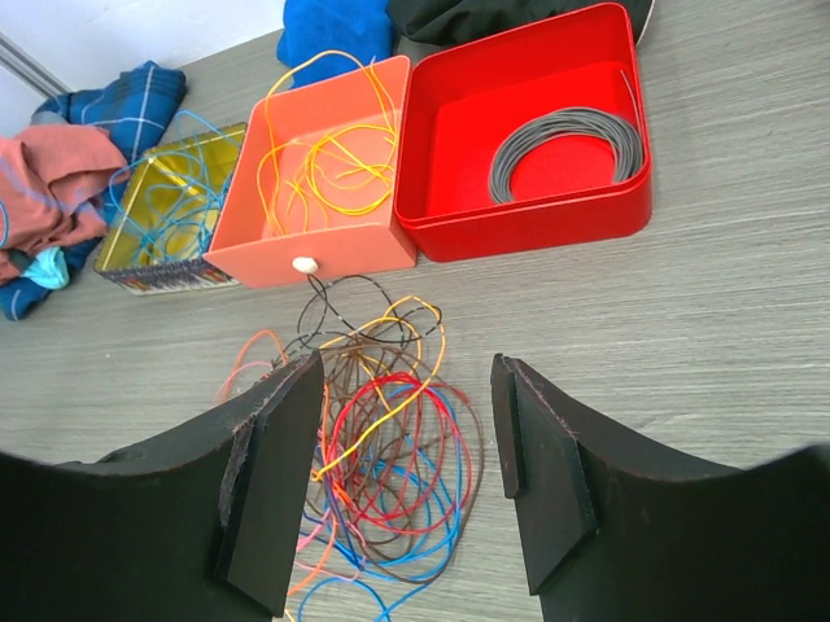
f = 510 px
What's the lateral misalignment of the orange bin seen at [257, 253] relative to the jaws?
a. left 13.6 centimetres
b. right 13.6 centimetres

a. left 13.6 centimetres

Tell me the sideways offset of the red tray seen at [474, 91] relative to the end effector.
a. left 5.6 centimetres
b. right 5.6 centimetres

b. right 5.6 centimetres

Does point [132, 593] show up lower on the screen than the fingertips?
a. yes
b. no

a. yes

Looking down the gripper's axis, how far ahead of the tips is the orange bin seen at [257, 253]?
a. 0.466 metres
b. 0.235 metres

b. 0.235 metres

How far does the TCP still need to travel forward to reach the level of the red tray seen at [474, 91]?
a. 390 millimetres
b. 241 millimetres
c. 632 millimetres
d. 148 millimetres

a. 390 millimetres

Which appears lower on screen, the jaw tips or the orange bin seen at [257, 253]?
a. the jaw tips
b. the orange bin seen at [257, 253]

a. the jaw tips

